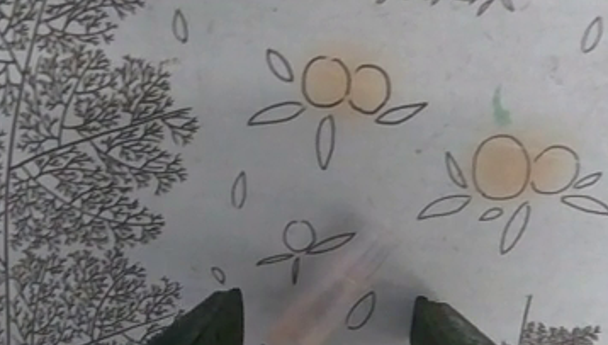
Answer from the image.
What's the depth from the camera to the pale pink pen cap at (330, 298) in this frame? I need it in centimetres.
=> It's about 15.1 centimetres away.
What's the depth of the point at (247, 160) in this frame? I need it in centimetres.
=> It's about 14.3 centimetres away.
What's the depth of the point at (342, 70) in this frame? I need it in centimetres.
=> It's about 13.6 centimetres away.
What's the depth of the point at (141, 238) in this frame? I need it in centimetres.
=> It's about 15.2 centimetres away.
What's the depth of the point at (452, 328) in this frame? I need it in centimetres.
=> It's about 12.0 centimetres away.
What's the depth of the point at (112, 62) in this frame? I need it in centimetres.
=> It's about 14.1 centimetres away.
